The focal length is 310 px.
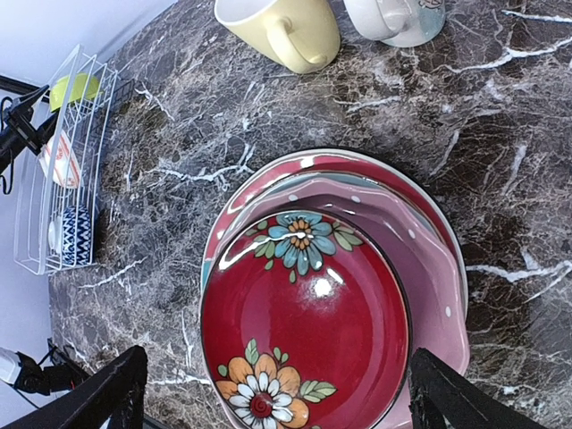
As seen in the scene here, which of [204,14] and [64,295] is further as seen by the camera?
[64,295]

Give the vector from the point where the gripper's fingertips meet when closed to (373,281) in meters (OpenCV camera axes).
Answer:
(0.052, -0.015, 0.066)

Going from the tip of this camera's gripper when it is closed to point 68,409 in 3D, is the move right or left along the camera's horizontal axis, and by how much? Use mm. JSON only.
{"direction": "left", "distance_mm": 51}

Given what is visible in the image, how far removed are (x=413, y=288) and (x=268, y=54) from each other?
21.0 cm

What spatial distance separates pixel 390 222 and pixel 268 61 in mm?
233

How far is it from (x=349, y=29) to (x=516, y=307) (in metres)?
0.280

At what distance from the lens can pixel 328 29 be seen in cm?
22.3

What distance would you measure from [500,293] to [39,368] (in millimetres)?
778

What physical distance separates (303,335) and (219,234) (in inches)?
4.61

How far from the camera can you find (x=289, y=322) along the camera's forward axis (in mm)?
193

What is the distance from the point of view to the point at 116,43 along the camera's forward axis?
1.895ft

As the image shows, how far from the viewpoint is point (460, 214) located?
19.2cm

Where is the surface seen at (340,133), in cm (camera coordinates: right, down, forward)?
(5.3, -6.9, 25.2)

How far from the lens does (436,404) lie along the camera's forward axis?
7.4 cm

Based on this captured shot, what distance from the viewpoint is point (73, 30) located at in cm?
50.0

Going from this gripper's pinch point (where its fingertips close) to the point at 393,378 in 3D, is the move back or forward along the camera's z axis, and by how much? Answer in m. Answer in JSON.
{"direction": "forward", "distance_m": 0.044}

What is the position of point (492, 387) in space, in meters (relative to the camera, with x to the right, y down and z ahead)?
(0.155, 0.124, 0.159)

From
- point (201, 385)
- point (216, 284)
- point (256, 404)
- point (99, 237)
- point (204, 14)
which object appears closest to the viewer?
point (256, 404)

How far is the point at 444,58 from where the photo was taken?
0.670ft

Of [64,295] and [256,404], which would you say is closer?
[256,404]

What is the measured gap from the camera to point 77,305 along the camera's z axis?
52.2 cm

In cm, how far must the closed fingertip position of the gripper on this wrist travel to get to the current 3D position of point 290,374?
10.4

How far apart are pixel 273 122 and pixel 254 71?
0.248 feet

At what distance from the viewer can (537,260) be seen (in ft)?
0.512

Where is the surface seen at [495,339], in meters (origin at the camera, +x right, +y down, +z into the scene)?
(0.153, 0.087, 0.165)

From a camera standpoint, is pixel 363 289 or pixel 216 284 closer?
pixel 363 289

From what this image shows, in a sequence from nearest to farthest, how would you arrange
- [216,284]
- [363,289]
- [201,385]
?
[363,289], [216,284], [201,385]
